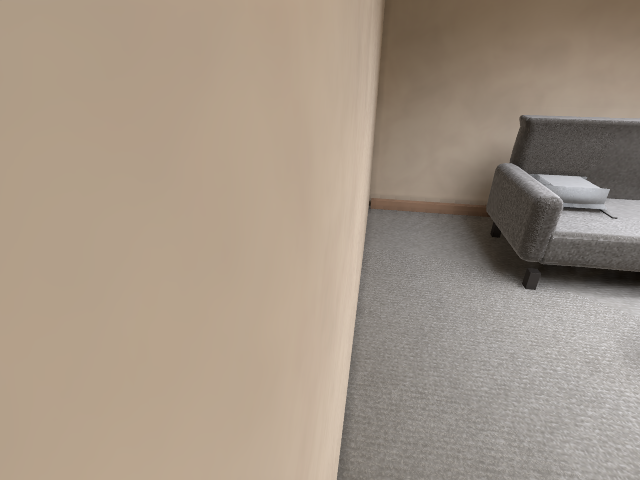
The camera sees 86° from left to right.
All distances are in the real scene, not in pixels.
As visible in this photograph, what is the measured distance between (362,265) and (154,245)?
2.345m

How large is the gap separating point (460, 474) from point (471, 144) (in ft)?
8.578

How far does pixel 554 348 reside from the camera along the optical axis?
5.552 ft

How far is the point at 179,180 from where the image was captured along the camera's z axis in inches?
2.98

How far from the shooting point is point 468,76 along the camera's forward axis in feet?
9.192

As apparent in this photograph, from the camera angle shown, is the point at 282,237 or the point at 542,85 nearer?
the point at 282,237

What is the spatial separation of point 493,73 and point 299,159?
3.201 m

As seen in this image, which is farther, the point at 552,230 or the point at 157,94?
the point at 552,230

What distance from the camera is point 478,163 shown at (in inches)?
121.33

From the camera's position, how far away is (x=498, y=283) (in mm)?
2203

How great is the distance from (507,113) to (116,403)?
340.8 cm

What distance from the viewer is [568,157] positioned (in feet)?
7.952

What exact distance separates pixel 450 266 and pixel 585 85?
6.055ft

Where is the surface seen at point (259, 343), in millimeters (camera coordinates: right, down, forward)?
(-25, 44, 145)

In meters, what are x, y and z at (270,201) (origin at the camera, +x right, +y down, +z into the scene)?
(-0.021, -0.016, 0.144)

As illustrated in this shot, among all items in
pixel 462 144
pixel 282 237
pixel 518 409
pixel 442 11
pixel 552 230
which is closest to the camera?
pixel 282 237

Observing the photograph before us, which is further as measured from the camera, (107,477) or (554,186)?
(554,186)

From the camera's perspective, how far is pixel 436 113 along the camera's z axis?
2961mm

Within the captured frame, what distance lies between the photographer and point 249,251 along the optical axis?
12.4 cm

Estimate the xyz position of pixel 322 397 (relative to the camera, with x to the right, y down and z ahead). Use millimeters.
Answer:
(3, 198, 433)

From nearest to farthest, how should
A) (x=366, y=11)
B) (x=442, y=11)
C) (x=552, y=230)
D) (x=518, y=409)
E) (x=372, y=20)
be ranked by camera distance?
(x=366, y=11) → (x=372, y=20) → (x=518, y=409) → (x=552, y=230) → (x=442, y=11)

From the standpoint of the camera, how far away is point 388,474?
115.7cm

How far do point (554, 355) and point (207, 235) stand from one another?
2.016 metres
